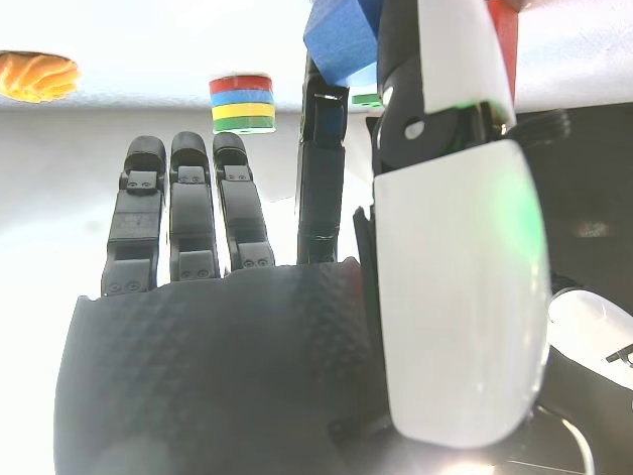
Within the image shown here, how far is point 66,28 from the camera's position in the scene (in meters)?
0.164

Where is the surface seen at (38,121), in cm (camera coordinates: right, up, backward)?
(-28.9, 12.1, -32.6)

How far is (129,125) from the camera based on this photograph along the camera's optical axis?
14.91 inches

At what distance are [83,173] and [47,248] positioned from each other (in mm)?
86

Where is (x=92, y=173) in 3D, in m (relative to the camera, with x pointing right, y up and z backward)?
(-0.244, 0.069, -0.346)

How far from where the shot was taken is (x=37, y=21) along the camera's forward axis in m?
0.152

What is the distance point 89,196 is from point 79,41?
20.3 centimetres

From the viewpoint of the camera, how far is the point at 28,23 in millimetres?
152

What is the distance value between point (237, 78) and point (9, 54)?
154mm

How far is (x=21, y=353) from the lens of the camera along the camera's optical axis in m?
0.296

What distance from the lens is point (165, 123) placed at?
399 mm

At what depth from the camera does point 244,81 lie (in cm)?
28.3

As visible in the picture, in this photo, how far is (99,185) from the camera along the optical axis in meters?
0.347

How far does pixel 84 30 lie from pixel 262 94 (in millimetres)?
145

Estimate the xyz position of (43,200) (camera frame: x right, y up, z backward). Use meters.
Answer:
(-0.277, 0.038, -0.318)

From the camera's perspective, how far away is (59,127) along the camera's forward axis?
338 mm

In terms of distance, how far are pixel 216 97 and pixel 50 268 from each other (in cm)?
24.0
